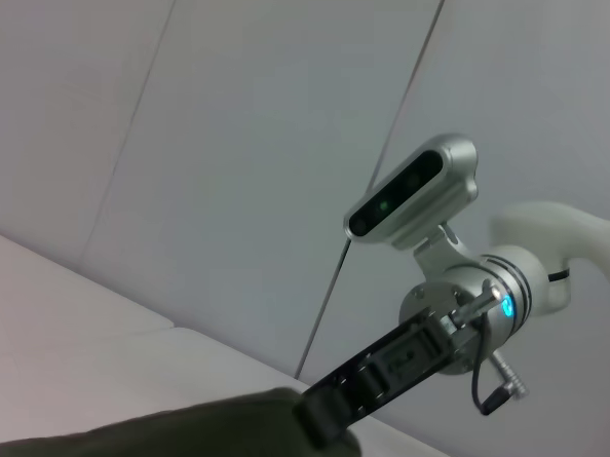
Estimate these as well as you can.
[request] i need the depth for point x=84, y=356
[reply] 0.643 meters
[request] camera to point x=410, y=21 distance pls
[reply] 0.827 meters
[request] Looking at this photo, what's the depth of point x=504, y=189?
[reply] 0.787 meters
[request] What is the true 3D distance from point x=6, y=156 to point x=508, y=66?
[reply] 0.772 meters
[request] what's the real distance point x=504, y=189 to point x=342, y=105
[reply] 0.241 meters
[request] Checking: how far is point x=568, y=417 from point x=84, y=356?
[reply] 0.554 meters
